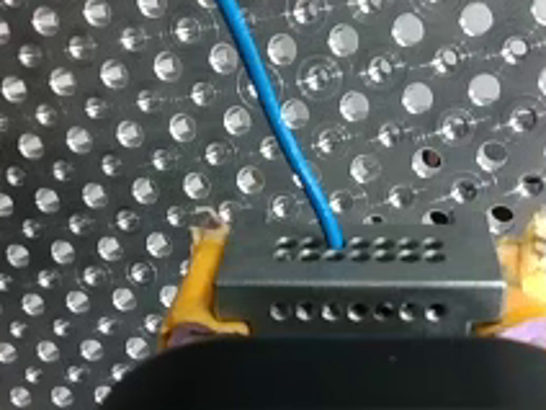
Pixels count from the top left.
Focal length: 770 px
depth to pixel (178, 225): 272 mm.
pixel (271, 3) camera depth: 234 mm.
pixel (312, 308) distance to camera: 116 mm.
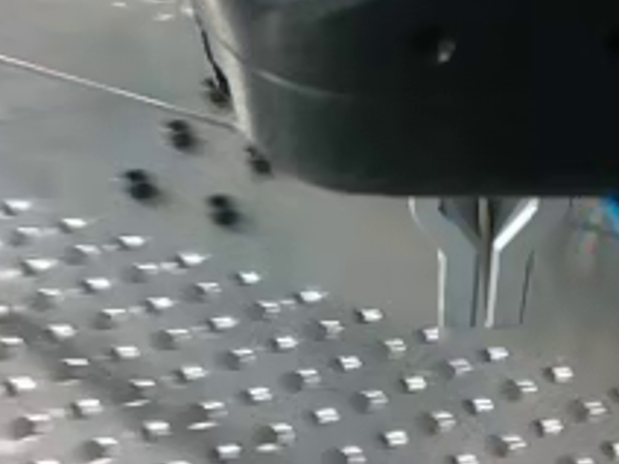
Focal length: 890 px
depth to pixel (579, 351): 267 mm.
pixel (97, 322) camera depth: 273 mm.
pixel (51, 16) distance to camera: 386 mm.
